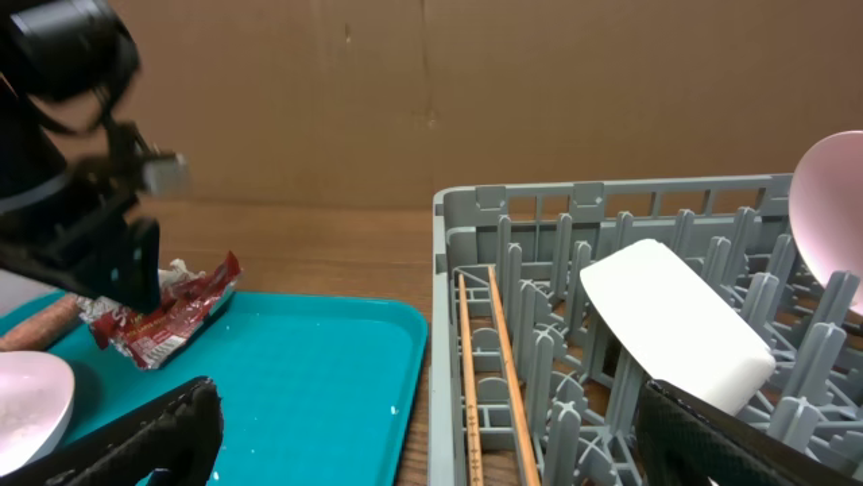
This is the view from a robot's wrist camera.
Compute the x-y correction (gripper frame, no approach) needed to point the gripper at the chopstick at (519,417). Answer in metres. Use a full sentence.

The gripper should go 0.054 meters to the right and 0.132 meters down.

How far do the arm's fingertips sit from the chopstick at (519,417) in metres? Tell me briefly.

The chopstick at (519,417) is 0.188 meters away.

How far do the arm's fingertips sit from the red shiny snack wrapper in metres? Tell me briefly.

The red shiny snack wrapper is 0.364 meters away.

